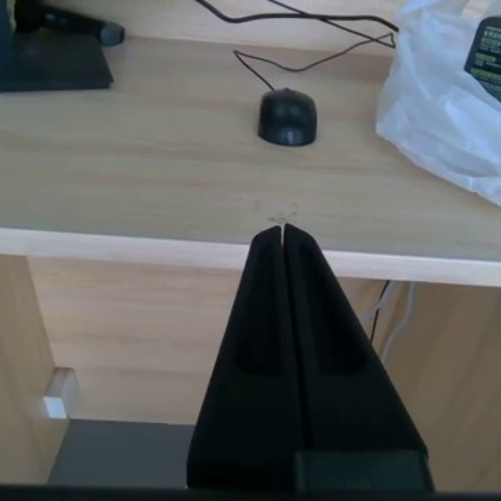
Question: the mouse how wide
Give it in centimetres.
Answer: 5.2

